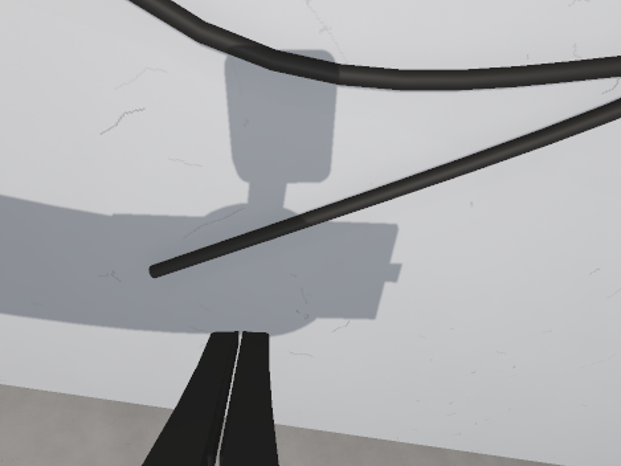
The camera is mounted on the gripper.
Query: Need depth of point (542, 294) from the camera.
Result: approximately 20.3 cm
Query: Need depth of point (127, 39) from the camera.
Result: approximately 12.0 cm
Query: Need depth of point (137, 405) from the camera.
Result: approximately 48.9 cm
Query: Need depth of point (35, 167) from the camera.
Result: approximately 14.9 cm
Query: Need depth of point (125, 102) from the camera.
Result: approximately 13.3 cm
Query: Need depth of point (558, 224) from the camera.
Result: approximately 17.3 cm
